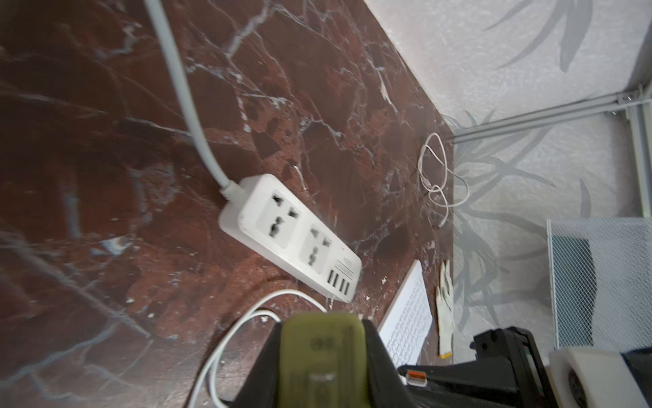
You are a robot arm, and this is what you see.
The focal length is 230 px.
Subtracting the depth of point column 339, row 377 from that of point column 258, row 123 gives 14.3 centimetres.
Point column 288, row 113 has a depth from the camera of 23.5 centimetres.
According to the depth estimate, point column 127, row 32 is 14.3 centimetres from the camera.
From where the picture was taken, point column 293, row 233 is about 19.5 centimetres away.
